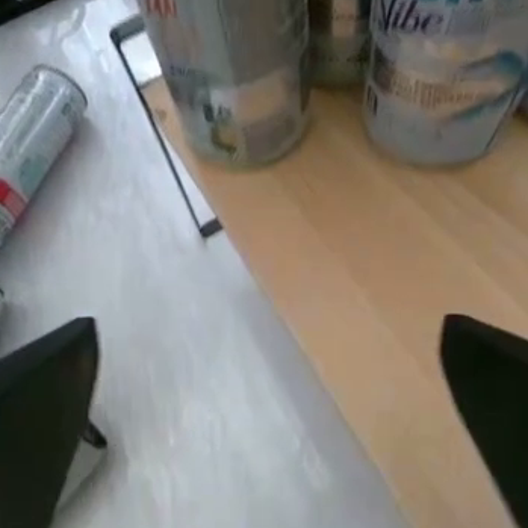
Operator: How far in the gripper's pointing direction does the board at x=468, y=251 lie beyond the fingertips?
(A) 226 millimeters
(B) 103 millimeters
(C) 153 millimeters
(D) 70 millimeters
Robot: D
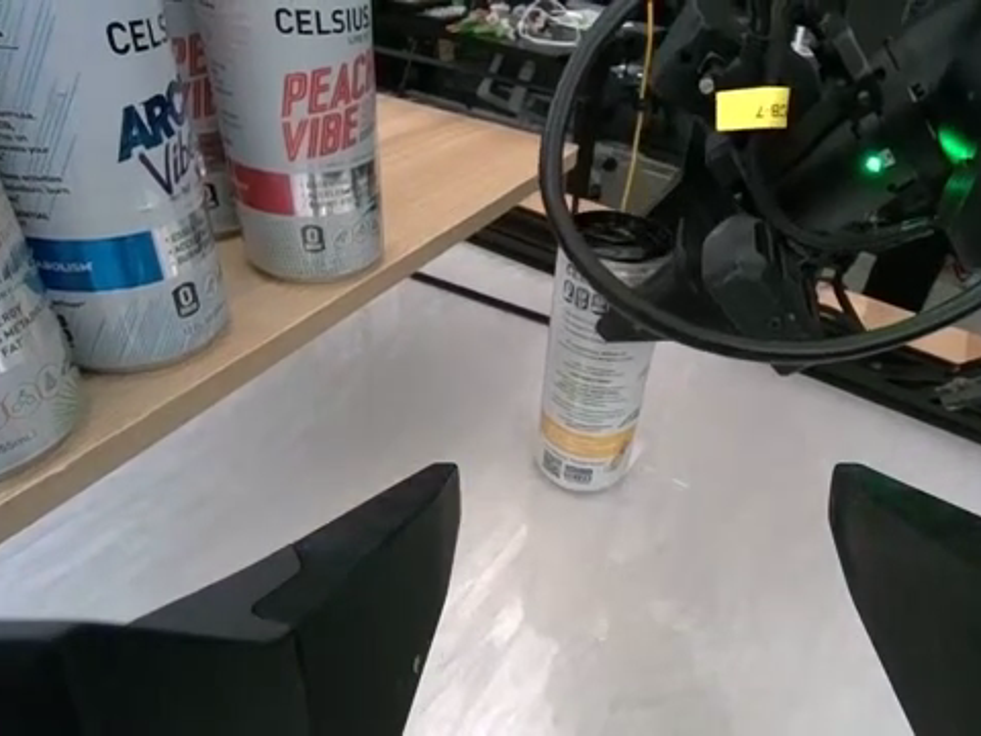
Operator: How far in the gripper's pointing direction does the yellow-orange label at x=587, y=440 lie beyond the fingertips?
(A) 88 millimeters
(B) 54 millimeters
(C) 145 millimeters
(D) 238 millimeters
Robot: D
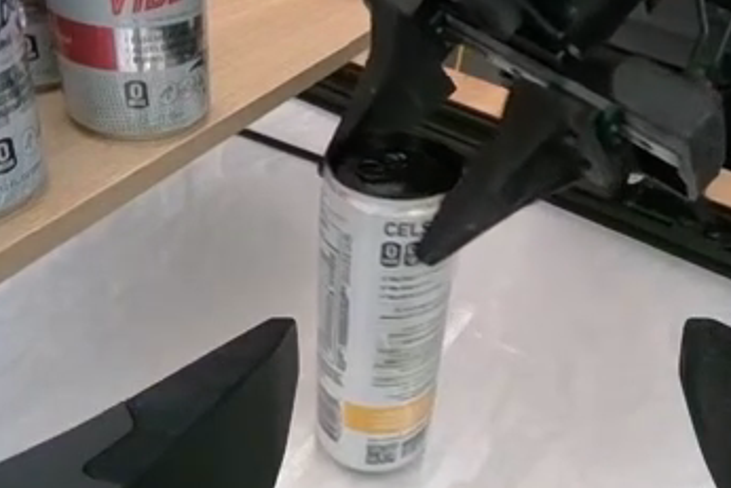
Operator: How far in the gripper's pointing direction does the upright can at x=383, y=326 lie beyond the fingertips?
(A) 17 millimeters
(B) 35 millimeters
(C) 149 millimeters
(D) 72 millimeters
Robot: C
